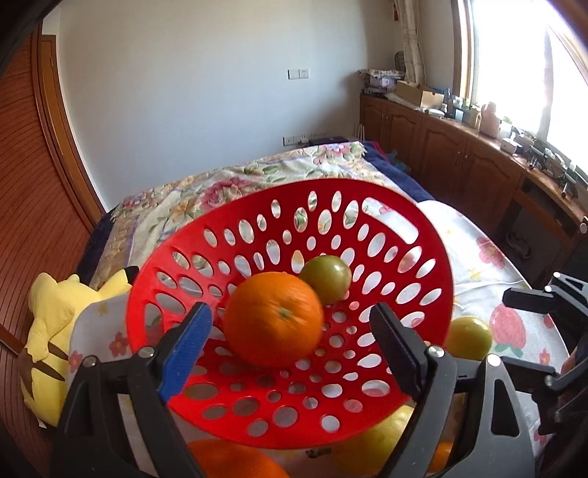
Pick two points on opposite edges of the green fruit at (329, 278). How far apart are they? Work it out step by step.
True size ≈ 5.0 cm
Opposite edges: (312, 258), (345, 297)
Apparent size = sqrt((345 - 312)^2 + (297 - 258)^2) = 51 px
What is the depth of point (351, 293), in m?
0.217
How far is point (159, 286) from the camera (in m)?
0.164
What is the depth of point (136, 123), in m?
1.277
